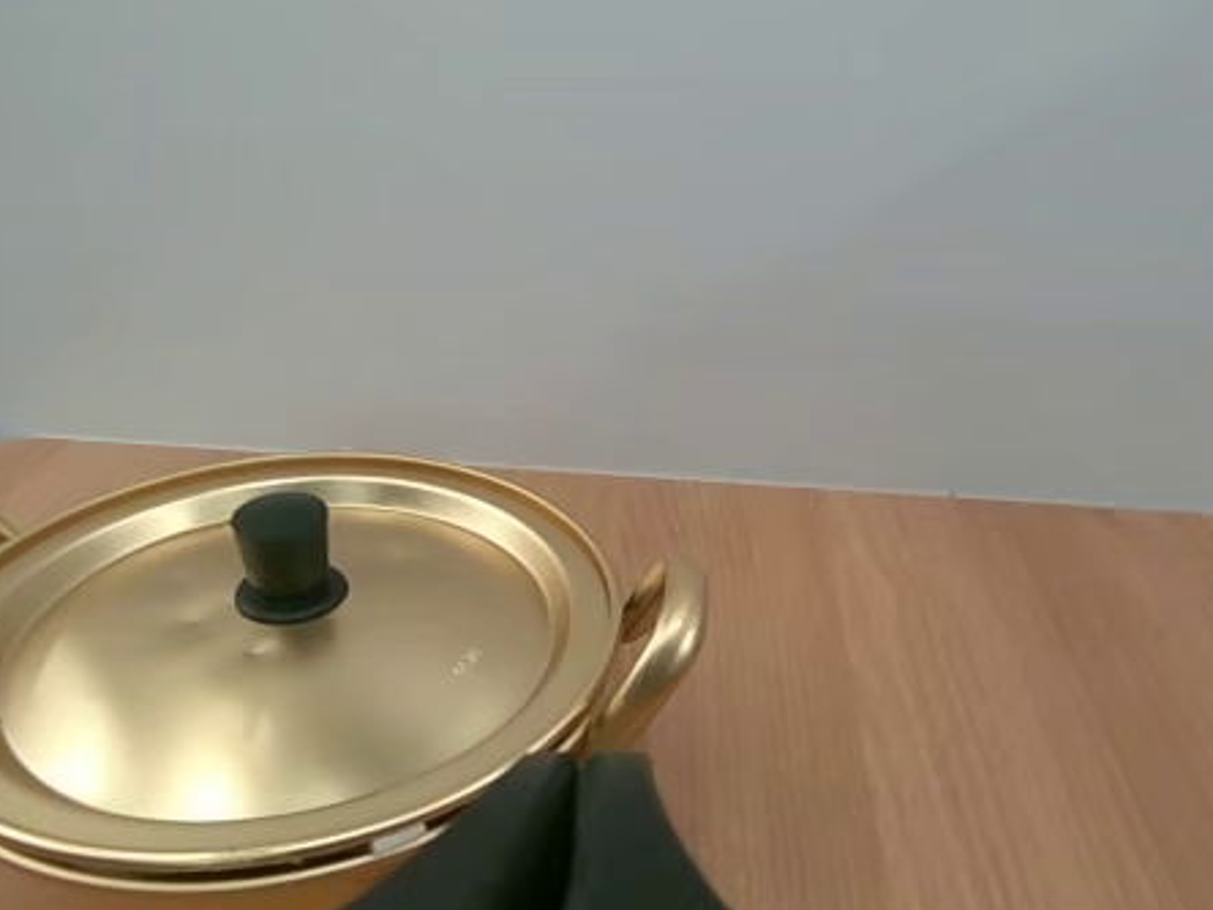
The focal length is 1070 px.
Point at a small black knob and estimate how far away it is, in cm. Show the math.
Position in the image: (290, 559)
Opposite edges: (284, 491), (293, 621)
Apparent size = sqrt((293 - 284)^2 + (621 - 491)^2) = 130 px
Real size ≈ 3.0 cm
Depth = focal length * real size / apparent size = 1070 * 3.0 / 130 = 24.7 cm
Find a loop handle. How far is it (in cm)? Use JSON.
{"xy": [658, 647], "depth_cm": 21.9}
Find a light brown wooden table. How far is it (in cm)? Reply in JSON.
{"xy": [1118, 780], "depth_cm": 34.2}
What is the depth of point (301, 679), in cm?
22.7
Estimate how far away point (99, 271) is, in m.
0.458
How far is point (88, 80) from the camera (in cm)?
41.6
